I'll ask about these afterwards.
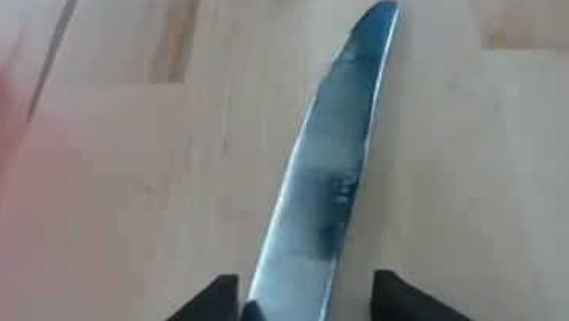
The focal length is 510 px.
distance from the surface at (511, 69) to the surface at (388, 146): 4.4 cm.
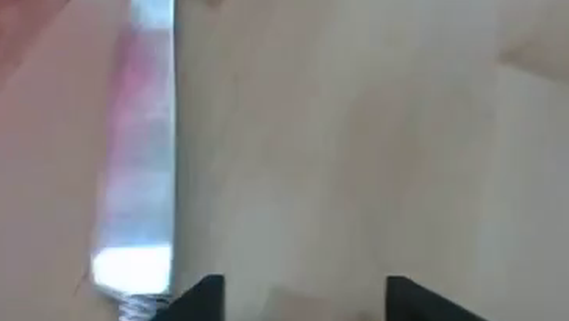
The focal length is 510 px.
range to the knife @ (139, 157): 12.9 cm.
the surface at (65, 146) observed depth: 13.1 cm.
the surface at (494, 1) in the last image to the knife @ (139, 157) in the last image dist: 13.3 cm.
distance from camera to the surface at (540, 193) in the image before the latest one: 12.1 cm.
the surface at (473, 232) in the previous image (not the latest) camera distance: 11.4 cm.
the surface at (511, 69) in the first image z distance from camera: 14.4 cm.
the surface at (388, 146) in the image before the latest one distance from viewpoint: 13.1 cm.
